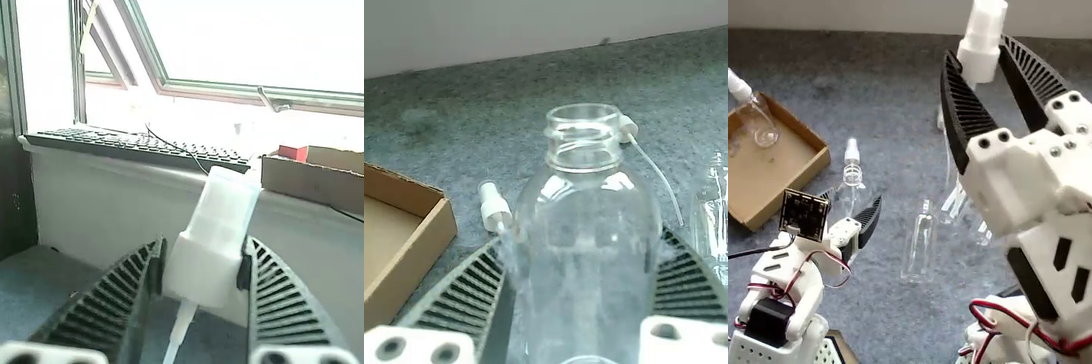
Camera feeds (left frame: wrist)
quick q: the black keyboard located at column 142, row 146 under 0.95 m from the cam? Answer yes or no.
yes

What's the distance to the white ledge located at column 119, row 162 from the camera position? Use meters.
0.608 m

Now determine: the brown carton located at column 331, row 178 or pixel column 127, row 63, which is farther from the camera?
pixel column 127, row 63

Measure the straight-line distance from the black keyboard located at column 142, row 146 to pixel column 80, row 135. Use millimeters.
154 mm

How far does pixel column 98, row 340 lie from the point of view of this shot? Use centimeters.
7.8 cm

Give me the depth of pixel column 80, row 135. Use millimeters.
673 mm

